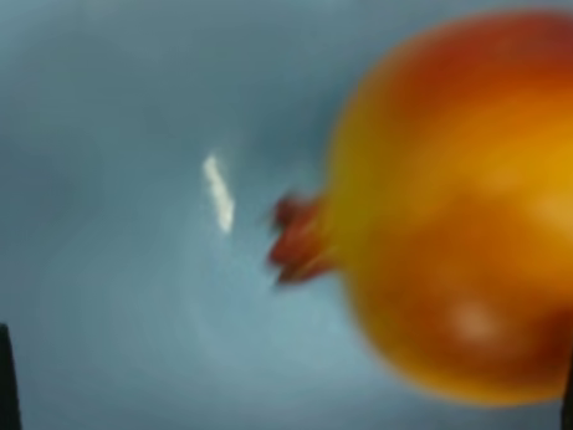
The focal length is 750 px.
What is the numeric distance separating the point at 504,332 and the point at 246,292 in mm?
84

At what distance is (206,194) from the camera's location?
0.20 metres

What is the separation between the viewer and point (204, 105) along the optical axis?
0.19 m

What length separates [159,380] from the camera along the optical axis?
0.19 meters

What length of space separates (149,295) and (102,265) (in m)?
0.01

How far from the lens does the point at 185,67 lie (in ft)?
0.61

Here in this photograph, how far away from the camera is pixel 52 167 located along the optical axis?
6.88 inches

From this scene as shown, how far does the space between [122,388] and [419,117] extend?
0.327 feet

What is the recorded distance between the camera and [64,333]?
0.18 metres

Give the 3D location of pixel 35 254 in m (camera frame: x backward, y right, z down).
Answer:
(-0.173, -0.058, 0.009)

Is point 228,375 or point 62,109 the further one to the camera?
point 228,375

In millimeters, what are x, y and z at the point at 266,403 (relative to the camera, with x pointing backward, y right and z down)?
(-197, -5, 49)

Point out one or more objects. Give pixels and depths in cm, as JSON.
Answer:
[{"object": "pomegranate", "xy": [502, 211], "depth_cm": 13.1}]

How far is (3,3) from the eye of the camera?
148mm

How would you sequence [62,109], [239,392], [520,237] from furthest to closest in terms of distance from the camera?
[239,392]
[62,109]
[520,237]

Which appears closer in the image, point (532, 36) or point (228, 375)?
point (532, 36)

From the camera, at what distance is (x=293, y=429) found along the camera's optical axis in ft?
0.64
